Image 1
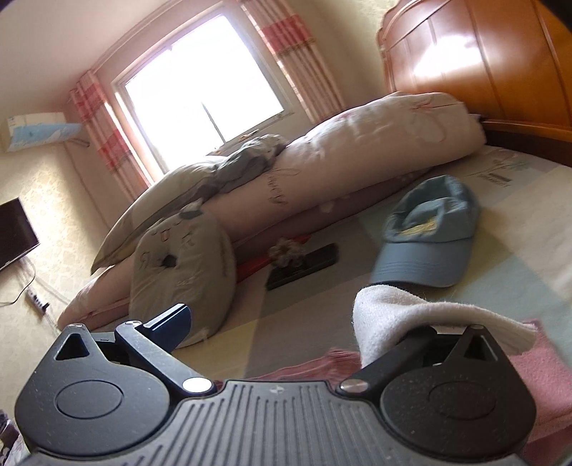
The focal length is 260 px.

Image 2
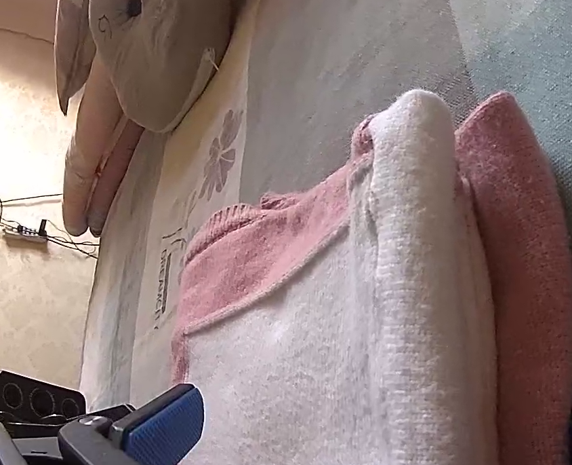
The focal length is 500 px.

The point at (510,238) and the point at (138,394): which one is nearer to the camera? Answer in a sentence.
The point at (510,238) is the nearer one.

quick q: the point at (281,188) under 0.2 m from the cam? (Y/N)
N

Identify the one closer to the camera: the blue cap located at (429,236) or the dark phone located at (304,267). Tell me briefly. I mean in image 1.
Closer: the blue cap

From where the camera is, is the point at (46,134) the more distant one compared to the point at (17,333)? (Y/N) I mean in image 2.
Y

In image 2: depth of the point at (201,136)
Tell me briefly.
Close to 0.61 m.

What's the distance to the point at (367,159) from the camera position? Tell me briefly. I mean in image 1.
Around 0.56 m.

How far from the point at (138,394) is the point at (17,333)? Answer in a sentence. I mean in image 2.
It comes to 1.56 m.

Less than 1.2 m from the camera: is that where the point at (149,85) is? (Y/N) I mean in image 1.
N

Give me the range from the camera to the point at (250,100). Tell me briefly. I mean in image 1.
About 2.17 m from the camera.

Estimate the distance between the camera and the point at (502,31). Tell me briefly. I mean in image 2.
About 0.18 m.

